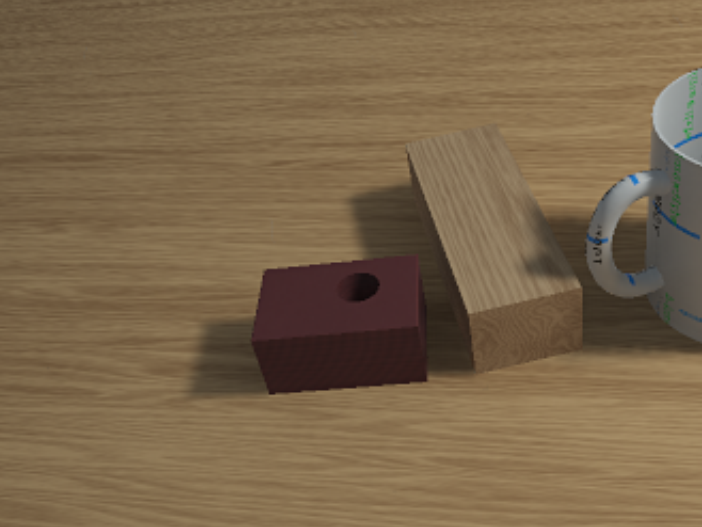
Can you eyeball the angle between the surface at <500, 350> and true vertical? 0 degrees
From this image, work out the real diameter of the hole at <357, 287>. 0.019 m
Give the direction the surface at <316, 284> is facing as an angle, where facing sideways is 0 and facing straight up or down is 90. 90 degrees
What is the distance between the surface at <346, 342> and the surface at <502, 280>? 0.069 m
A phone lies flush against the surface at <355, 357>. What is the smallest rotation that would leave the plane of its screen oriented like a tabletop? 90 degrees
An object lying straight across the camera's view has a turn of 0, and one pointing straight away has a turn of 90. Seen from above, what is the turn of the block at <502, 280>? 81 degrees
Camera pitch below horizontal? 39 degrees
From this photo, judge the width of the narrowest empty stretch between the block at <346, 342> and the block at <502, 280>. 0.011 m
